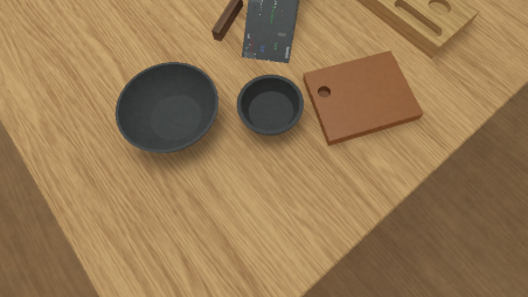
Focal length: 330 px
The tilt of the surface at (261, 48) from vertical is 62 degrees.
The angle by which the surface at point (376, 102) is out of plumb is 90 degrees.
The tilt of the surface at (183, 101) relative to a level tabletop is 2 degrees.
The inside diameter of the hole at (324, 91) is 16 millimeters.
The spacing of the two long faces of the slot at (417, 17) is 18 millimeters.
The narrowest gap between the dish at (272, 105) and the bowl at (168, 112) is 20 millimeters.
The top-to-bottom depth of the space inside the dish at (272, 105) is 20 millimeters.
